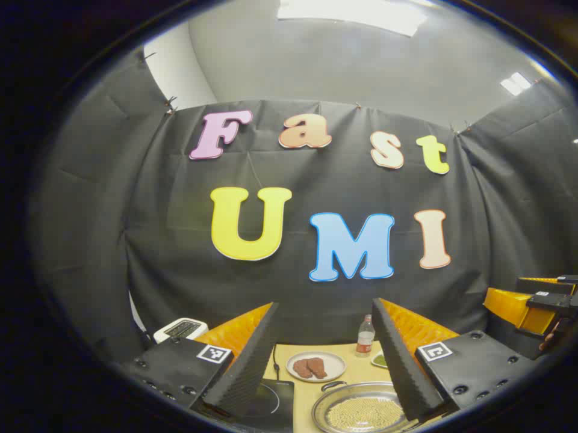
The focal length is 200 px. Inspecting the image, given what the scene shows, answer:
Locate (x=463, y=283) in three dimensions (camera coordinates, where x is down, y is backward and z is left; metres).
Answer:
(0.424, -0.657, -0.925)

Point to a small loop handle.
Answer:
[332, 385]

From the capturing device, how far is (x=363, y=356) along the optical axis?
541 mm

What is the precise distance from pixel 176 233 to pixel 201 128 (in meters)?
0.630

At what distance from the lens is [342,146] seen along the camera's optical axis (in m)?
0.838

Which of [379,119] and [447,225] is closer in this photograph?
[447,225]

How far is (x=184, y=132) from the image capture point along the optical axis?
0.875 meters

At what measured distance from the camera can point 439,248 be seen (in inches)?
28.09

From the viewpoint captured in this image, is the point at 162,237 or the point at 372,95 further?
the point at 372,95

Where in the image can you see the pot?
(362,412)

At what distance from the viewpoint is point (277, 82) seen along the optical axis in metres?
1.731

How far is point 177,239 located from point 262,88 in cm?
217.1

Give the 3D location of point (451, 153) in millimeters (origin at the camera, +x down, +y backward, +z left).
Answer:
(-469, -822, -989)

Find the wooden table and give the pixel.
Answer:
[353,370]

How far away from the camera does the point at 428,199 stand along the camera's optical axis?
2.544 feet

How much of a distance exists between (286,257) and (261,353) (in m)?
0.676

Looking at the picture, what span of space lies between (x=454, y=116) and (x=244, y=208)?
9.003 ft

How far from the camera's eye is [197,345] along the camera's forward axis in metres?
0.069

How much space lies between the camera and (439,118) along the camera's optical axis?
1591mm

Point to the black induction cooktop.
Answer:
[267,404]

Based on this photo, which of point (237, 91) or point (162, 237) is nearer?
point (162, 237)
